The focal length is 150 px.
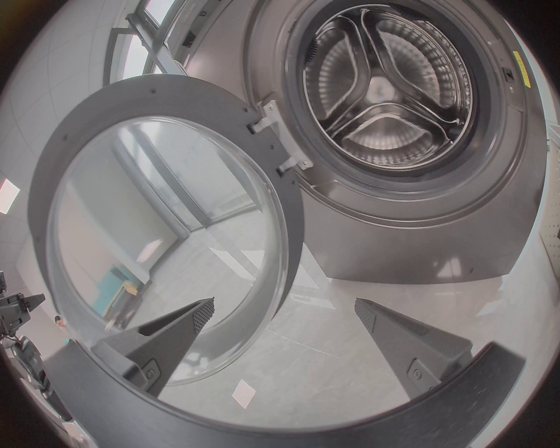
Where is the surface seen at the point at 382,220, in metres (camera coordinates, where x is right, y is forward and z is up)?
(0.193, 0.256, 0.007)

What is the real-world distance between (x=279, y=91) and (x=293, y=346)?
0.623 m

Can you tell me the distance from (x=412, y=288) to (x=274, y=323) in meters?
0.472

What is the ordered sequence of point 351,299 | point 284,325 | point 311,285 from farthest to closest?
point 311,285 > point 284,325 > point 351,299

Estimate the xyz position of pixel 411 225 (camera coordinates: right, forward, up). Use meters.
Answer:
(0.243, 0.228, -0.002)

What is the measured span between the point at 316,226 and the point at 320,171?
0.140m

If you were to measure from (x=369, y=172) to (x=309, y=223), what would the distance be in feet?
0.577

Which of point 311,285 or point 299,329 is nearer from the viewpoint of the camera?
point 299,329

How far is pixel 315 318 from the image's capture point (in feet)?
1.426

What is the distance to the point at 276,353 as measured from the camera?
15.62 inches

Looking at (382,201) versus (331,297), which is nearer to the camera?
(382,201)

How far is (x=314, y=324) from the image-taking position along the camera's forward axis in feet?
1.380

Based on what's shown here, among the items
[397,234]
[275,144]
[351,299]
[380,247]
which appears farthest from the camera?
[351,299]

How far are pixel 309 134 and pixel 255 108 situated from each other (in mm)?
107

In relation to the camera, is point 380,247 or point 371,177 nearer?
point 371,177

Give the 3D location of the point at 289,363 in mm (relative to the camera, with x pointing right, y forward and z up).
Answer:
(27, 353, -415)

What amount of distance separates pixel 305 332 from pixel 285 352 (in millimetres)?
91

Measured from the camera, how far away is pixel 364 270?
1.261 feet

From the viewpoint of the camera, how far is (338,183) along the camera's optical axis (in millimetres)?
258

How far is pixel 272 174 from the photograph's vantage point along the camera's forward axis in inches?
8.74

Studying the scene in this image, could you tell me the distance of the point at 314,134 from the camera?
0.218m

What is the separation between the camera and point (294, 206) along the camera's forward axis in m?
0.255

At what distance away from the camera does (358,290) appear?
0.426 metres
